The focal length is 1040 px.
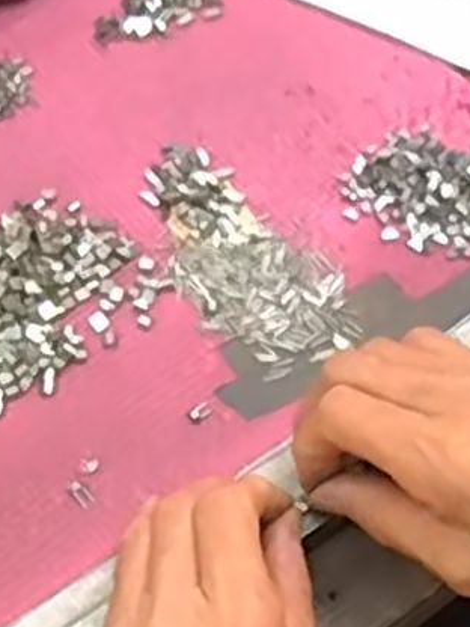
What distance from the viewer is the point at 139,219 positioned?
45.3cm

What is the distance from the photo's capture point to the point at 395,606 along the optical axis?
1.261ft

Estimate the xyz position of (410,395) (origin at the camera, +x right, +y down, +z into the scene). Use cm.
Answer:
(5.6, 2.6, 33.3)

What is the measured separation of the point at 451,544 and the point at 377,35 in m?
0.272

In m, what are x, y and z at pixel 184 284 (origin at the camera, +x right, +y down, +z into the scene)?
(-0.021, -0.012, 0.438)

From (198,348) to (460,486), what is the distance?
146mm

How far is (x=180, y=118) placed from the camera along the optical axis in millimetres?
482

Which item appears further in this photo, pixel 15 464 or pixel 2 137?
pixel 2 137

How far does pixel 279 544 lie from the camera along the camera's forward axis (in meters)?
0.347

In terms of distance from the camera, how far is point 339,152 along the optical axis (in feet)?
1.551

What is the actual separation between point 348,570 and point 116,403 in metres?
0.111

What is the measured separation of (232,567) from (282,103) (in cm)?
24.8

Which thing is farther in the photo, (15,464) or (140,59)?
(140,59)

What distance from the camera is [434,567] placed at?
1.103 feet

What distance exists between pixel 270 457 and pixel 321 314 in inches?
2.64

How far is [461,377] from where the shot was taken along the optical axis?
33.5 cm

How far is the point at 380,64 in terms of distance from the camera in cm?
49.9

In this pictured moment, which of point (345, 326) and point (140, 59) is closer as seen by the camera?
point (345, 326)

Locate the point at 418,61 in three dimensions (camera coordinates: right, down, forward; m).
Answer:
(0.085, -0.117, 0.501)

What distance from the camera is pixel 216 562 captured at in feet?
1.026

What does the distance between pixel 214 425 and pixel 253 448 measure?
0.018 meters
